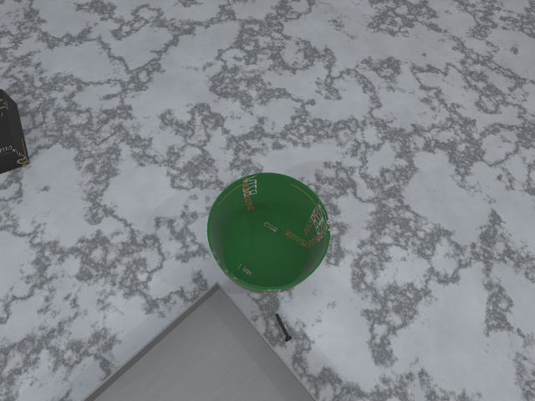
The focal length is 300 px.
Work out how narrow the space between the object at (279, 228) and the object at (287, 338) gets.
0.7 in
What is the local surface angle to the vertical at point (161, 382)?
90°
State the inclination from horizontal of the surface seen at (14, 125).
90°
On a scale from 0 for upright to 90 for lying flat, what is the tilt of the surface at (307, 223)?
7°
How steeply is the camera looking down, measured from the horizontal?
65°
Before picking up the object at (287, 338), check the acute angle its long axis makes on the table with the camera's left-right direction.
63°
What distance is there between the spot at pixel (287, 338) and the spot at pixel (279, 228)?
3.9 in
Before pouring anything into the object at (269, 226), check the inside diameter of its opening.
3.6 in
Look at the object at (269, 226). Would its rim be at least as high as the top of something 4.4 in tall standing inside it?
No
